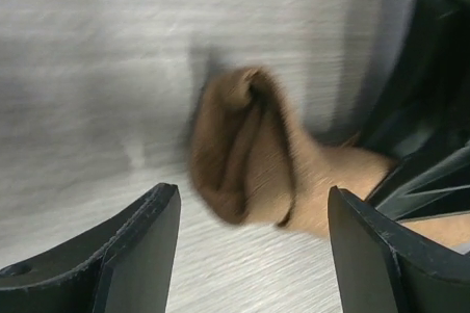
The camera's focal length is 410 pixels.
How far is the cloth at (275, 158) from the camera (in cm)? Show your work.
Real span ≈ 5.1 cm
Edges: (229, 222), (301, 124)
Span in the image = √((301 - 229)² + (222 - 124)²) = 122 px
Depth = focal length · real span / span in the image = 410 · 5.1 / 122 = 17.1 cm
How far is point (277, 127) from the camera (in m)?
0.174
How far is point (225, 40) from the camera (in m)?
0.169
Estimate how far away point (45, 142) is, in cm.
13.7
